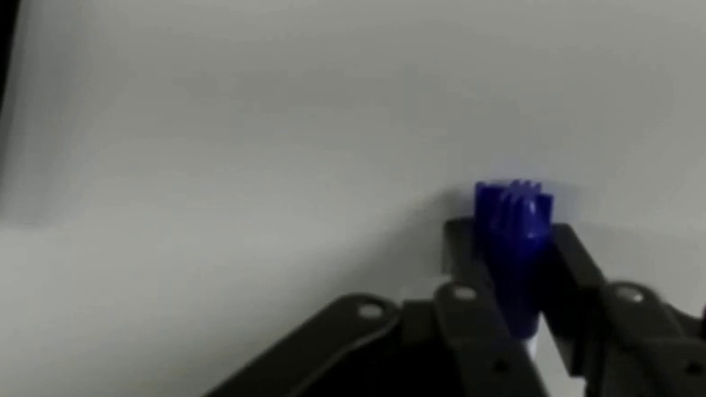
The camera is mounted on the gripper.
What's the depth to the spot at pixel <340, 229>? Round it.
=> The spot at pixel <340, 229> sits about 18 centimeters away.
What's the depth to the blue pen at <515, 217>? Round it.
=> The blue pen at <515, 217> sits about 15 centimeters away.
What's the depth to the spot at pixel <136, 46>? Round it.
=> The spot at pixel <136, 46> sits about 16 centimeters away.
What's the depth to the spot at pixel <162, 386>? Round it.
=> The spot at pixel <162, 386> sits about 19 centimeters away.
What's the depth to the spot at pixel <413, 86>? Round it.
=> The spot at pixel <413, 86> sits about 16 centimeters away.
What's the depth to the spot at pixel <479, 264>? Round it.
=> The spot at pixel <479, 264> sits about 14 centimeters away.
